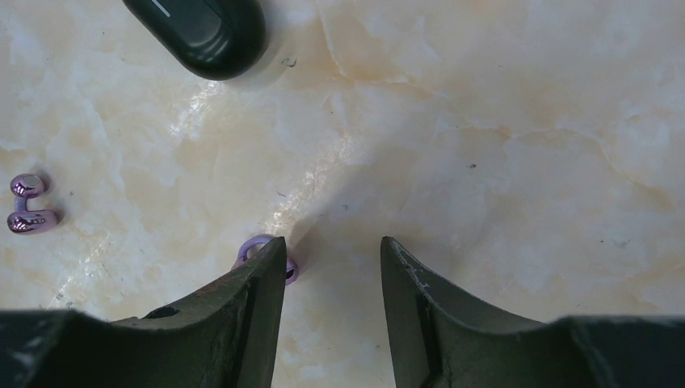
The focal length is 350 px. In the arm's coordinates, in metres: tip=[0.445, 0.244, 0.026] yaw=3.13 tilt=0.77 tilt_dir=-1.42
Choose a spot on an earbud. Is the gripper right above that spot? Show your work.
Earbud: pixel (27, 221)
Spot straight below the gripper: (336, 240)
Error right in the picture ≈ -0.148 m
Error up in the picture ≈ 0.005 m
Picture right, in the arm's axes = (cos(yaw), sin(yaw)) = (cos(3.13), sin(3.13)) = (-1.000, 0.012)
Picture up, in the arm's axes = (-sin(yaw), cos(yaw)) = (-0.012, -1.000)
Move = error right · picture right + error up · picture up = -0.148 · (-1.000, 0.012) + 0.005 · (-0.012, -1.000) = (0.148, -0.007) m
New position = tip + move = (0.445, 0.244) + (0.148, -0.007) = (0.593, 0.237) m
Length of the move = √(0.148² + (-0.007)²) = 0.148 m
Lined up (within 0.02 m)? 0.148 ≥ 0.02, so no
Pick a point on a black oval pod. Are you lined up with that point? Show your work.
Black oval pod: pixel (210, 31)
Spot straight below the gripper: (336, 240)
Error right in the picture ≈ -0.044 m
Error up in the picture ≈ 0.083 m
Picture right, in the arm's axes = (cos(yaw), sin(yaw)) = (cos(3.13), sin(3.13)) = (-1.000, 0.012)
Picture up, in the arm's axes = (-sin(yaw), cos(yaw)) = (-0.012, -1.000)
Move = error right · picture right + error up · picture up = -0.044 · (-1.000, 0.012) + 0.083 · (-0.012, -1.000) = (0.043, -0.084) m
New position = tip + move = (0.445, 0.244) + (0.043, -0.084) = (0.488, 0.160) m
Length of the move = √(0.043² + (-0.084)²) = 0.094 m
Lined up (within 0.02 m)? 0.094 ≥ 0.02, so no
